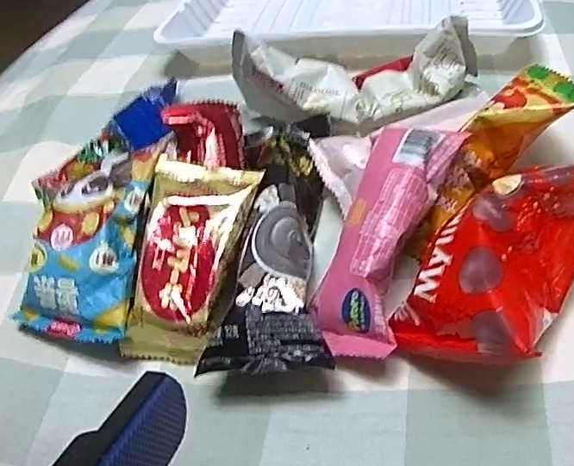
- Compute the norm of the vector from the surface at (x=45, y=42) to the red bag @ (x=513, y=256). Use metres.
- 0.53 m
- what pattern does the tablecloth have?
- It has a pale green and white checked pattern.
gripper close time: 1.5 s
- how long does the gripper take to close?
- 1.5 s
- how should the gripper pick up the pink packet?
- Pinch it gently around the middle so the wrapper doesn't tear and the contents don't get crushed.
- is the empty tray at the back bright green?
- No, it's white.
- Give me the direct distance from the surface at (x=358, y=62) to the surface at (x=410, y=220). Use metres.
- 0.17 m
